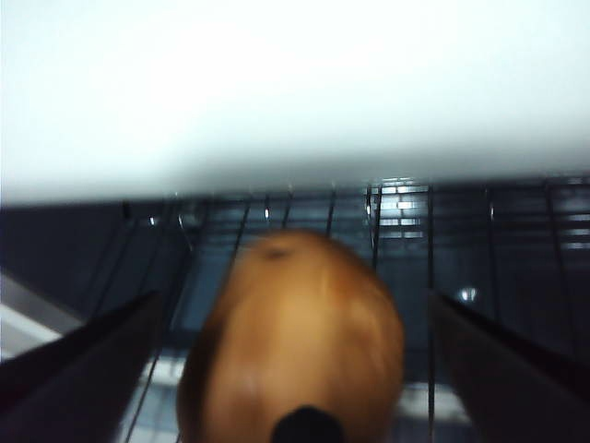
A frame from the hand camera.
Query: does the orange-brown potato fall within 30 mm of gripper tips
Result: Nope
